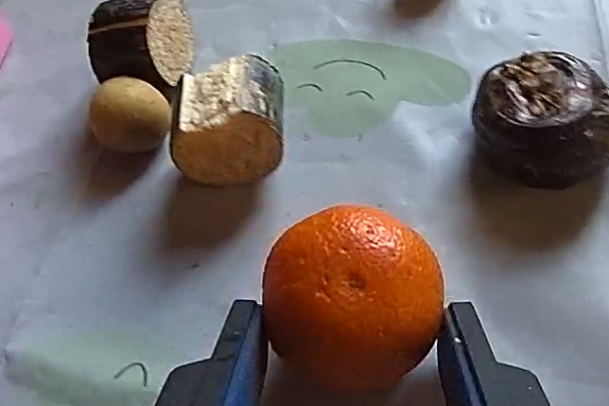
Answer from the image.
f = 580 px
Q1. How far is the orange @ [352, 291] from me, looking through this camera? Answer in a sentence.
A1. It's 10.3 cm away.

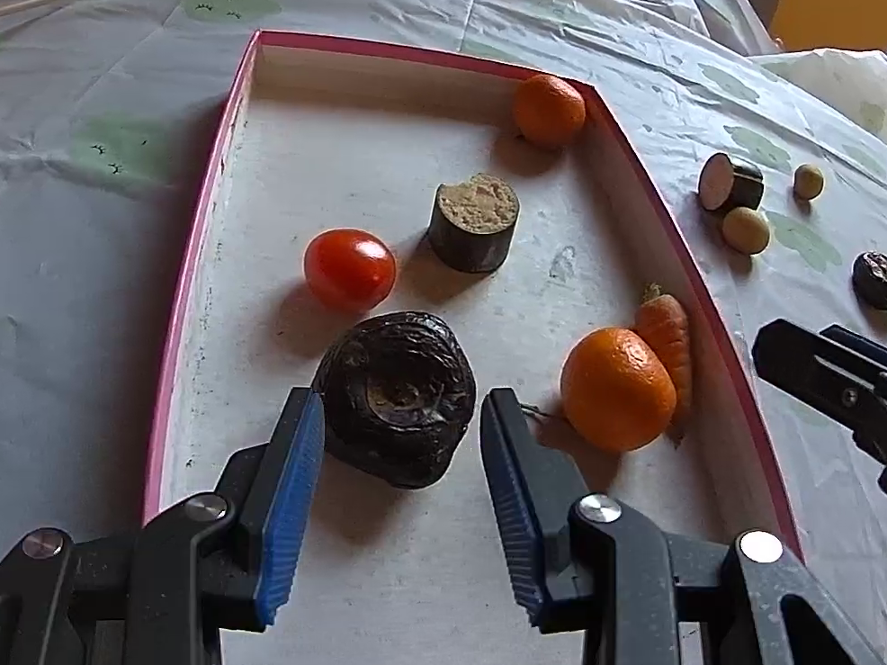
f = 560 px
Q2. How far is the orange @ [620, 397] from me, looking through this camera? Answer in a sentence.
A2. It's 15.3 cm away.

